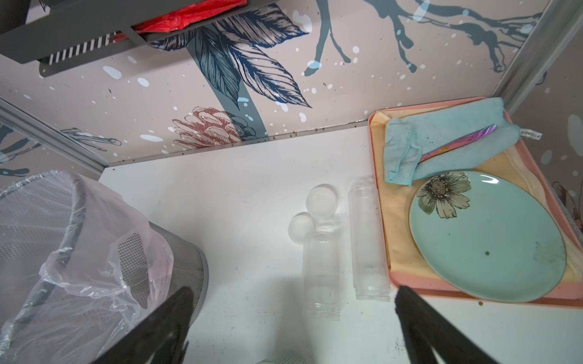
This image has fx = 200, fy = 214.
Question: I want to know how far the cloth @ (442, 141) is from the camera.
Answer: 0.429 m.

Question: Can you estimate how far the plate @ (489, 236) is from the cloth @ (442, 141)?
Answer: 0.188 m.

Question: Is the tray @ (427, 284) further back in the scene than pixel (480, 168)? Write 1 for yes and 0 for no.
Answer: 0

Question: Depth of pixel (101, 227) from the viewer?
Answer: 0.225 m.

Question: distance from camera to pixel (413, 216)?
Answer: 0.364 m.

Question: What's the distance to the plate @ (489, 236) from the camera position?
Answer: 0.330 m.

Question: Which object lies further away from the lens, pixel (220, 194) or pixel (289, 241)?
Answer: Pixel (220, 194).

